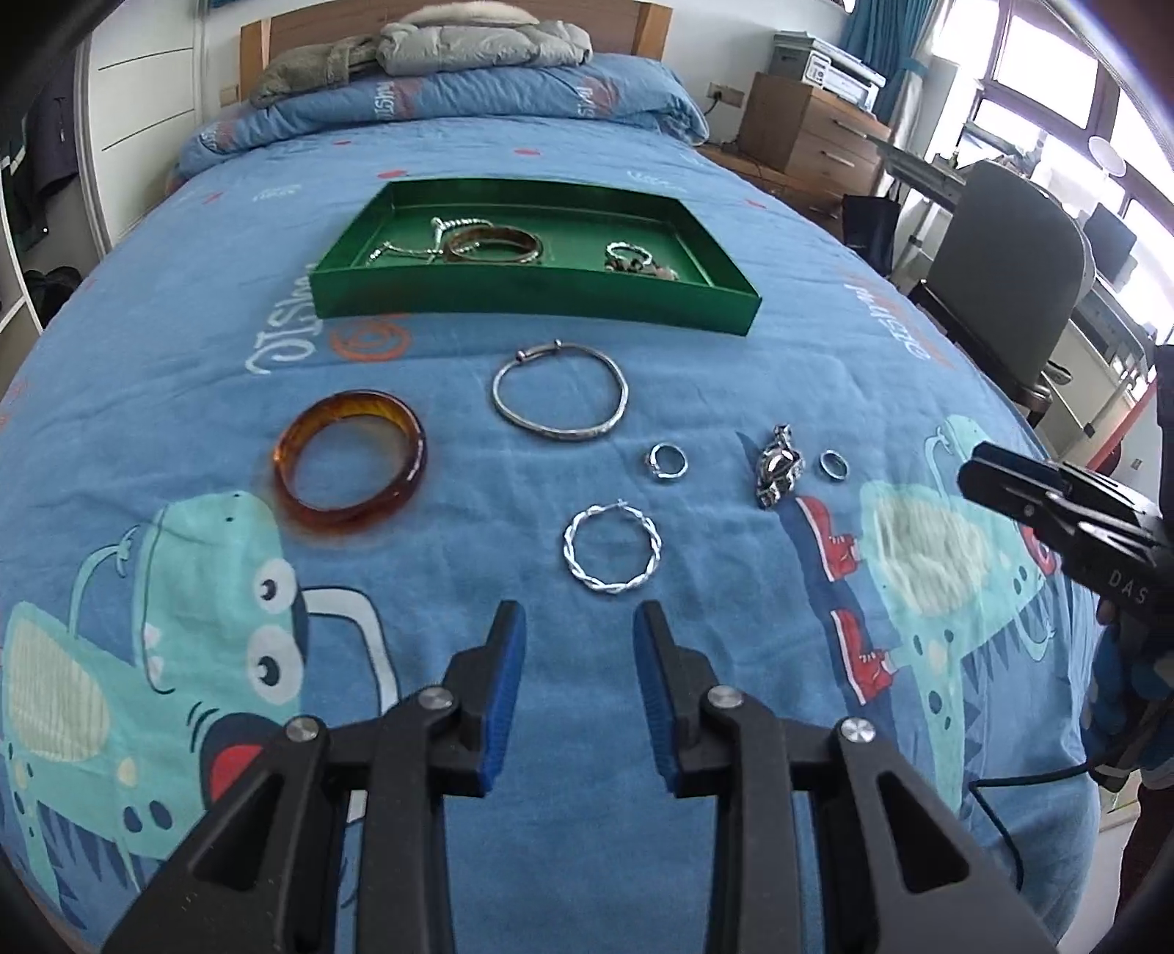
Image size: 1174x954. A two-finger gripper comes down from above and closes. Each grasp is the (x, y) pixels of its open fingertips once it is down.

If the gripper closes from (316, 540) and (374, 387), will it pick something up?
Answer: Yes

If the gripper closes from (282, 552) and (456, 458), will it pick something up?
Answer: No

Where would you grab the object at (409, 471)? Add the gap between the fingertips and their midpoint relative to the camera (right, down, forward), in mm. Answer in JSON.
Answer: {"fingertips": [[266, 498], [431, 418]], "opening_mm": 90, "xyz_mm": [-109, -18, 190]}

